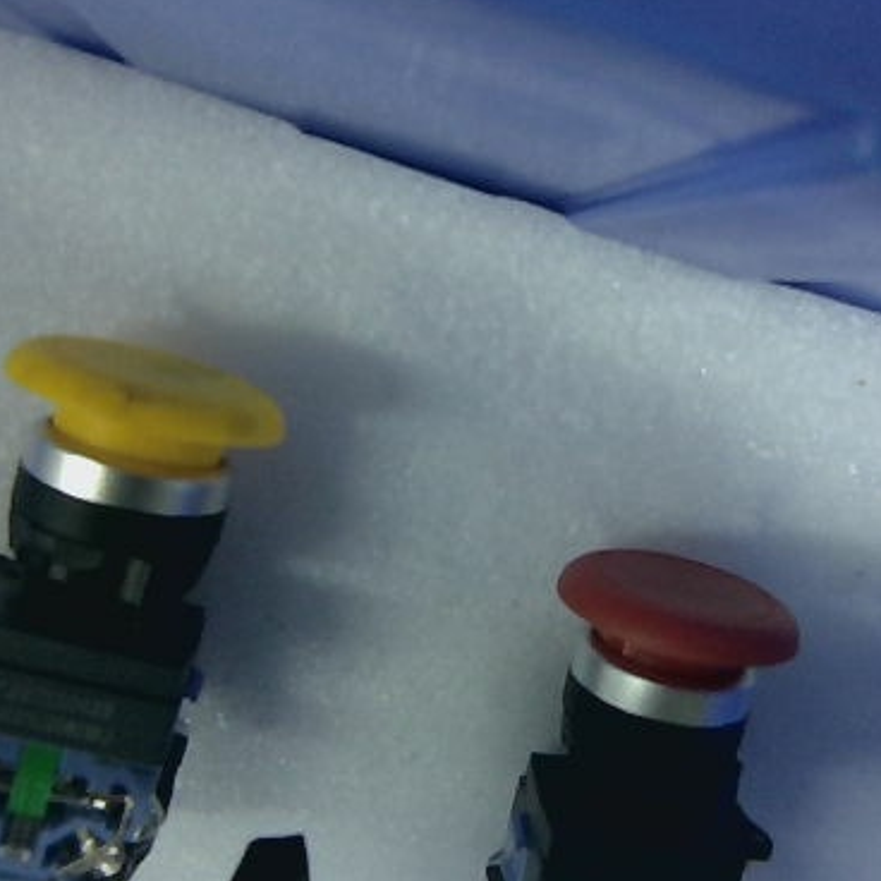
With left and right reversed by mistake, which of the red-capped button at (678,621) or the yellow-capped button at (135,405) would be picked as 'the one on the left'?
the red-capped button

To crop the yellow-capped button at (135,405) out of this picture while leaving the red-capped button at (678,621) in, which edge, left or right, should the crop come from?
left

